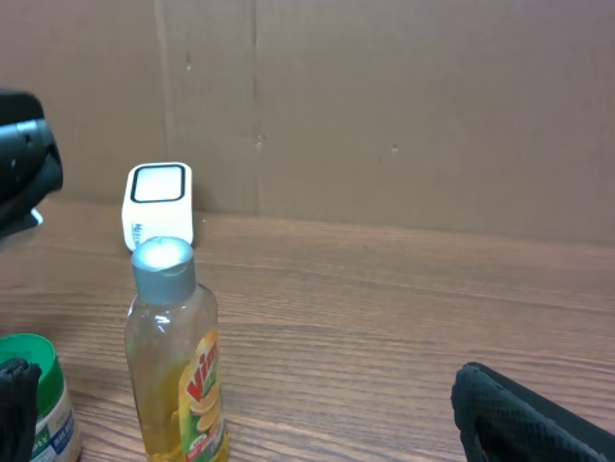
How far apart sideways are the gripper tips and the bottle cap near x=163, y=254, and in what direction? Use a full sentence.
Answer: The TCP must translate sideways to align with the bottle cap near x=163, y=254, by 46 millimeters to the left.
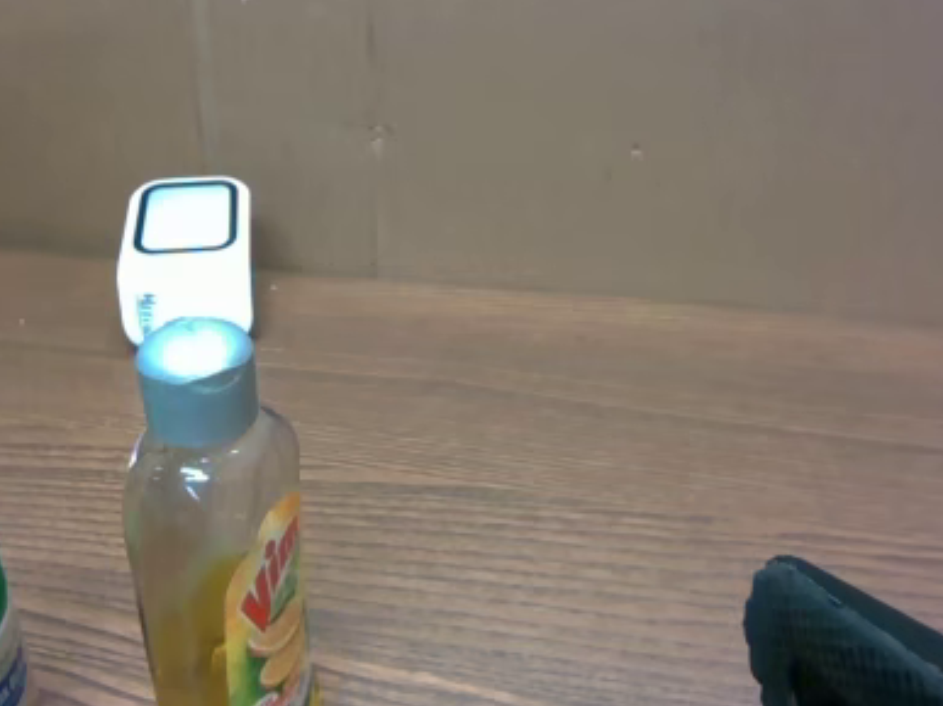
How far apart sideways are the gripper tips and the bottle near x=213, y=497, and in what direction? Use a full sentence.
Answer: The TCP must translate sideways to align with the bottle near x=213, y=497, by 43 millimeters to the left.
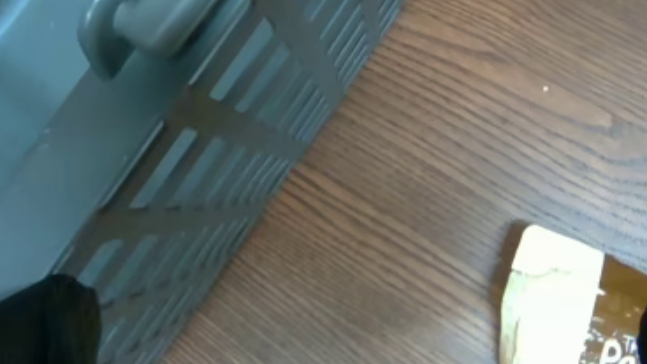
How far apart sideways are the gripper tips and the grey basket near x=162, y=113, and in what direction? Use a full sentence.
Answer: The TCP must translate sideways to align with the grey basket near x=162, y=113, by 40 millimeters to the left.
